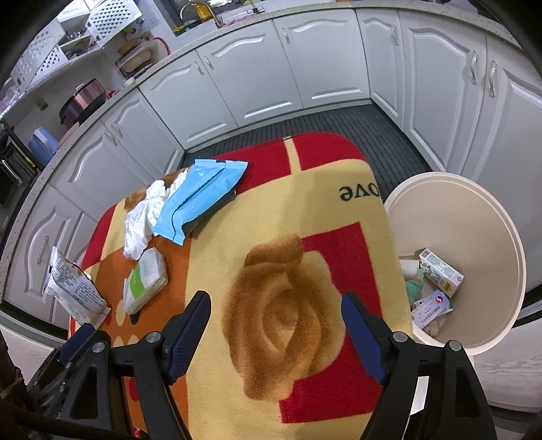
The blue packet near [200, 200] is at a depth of twenty-two centimetres.
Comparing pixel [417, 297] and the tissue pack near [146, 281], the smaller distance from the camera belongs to the tissue pack near [146, 281].
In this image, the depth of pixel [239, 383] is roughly fourteen centimetres.
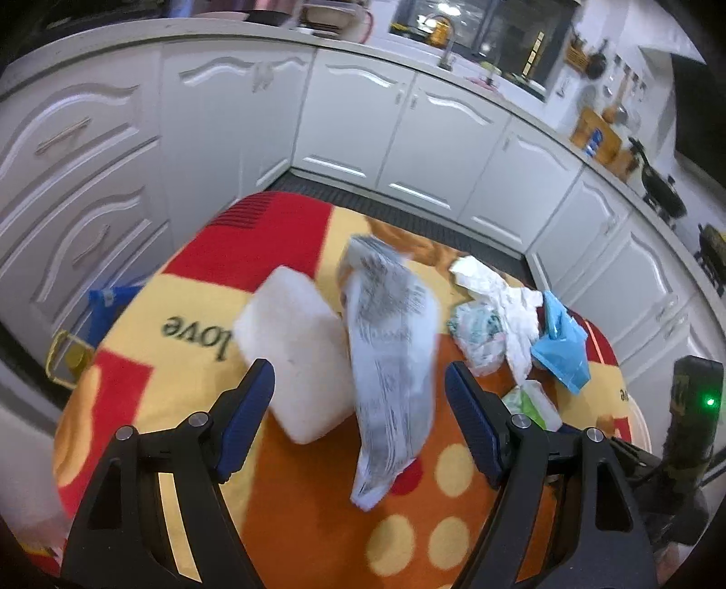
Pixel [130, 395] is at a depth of thirteen centimetres.
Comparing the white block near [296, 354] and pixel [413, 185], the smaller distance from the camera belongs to the white block near [296, 354].
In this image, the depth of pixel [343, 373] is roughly fourteen centimetres.
